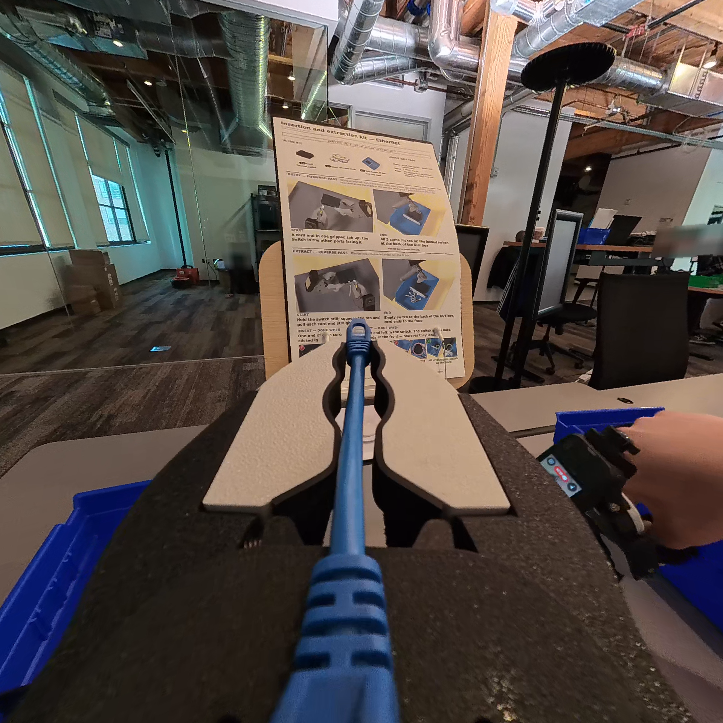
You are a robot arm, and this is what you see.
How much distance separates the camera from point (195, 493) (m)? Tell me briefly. Point (195, 493) appears at a camera distance of 0.06 metres.
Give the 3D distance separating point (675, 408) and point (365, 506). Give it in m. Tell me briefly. Straight-line distance, point (675, 408) to point (365, 506): 0.91 metres.
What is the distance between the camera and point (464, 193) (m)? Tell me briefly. The z-distance from the camera to point (464, 193) is 2.89 metres.
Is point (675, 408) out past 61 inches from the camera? no
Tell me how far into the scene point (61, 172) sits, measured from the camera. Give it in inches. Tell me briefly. Point (61, 172) appears at a camera distance of 174 inches.
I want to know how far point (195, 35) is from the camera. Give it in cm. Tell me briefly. Measured from the camera, point (195, 35) is 304 centimetres away.
